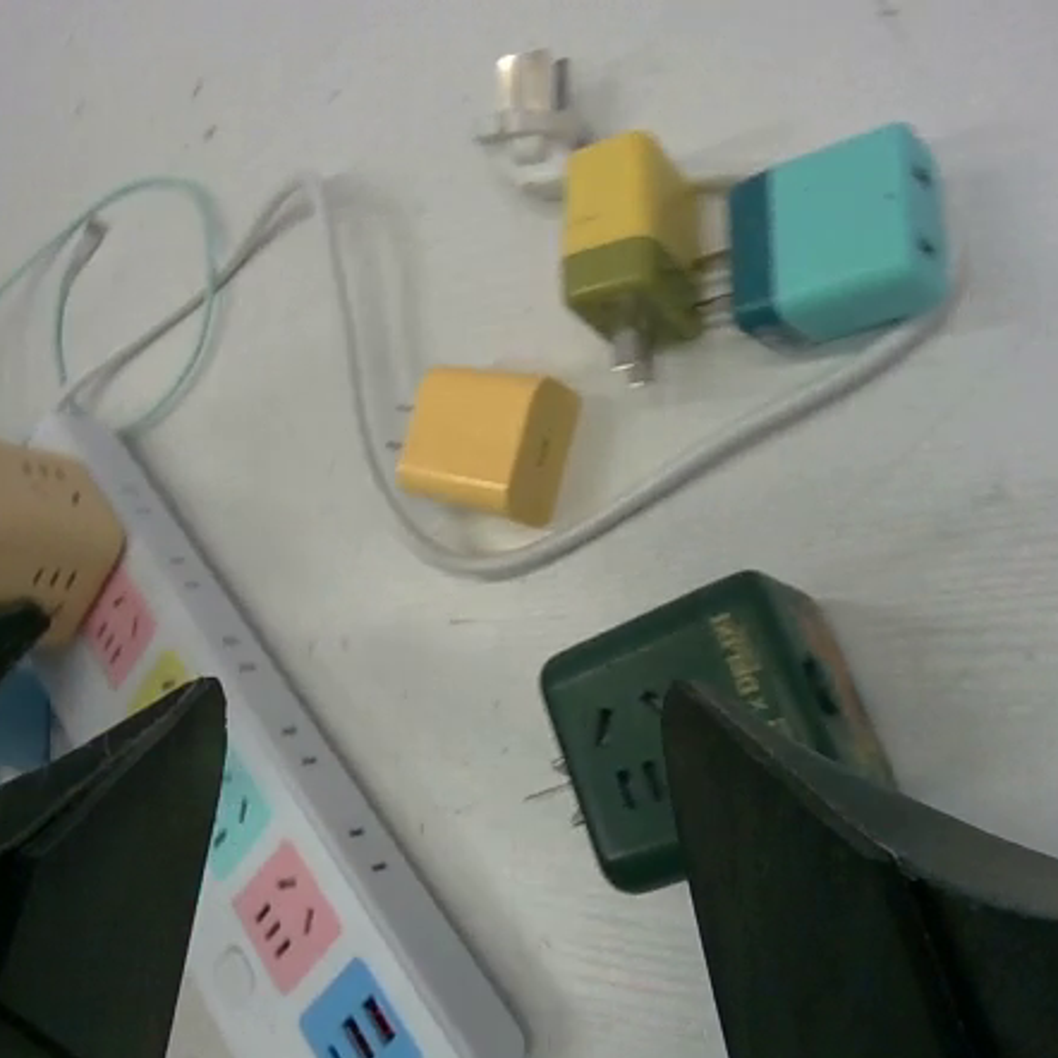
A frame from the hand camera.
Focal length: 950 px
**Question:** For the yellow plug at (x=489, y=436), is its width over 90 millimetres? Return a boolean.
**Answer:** False

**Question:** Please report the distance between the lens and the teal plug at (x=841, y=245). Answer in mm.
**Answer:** 216 millimetres.

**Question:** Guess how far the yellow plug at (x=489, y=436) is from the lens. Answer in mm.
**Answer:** 267 millimetres.

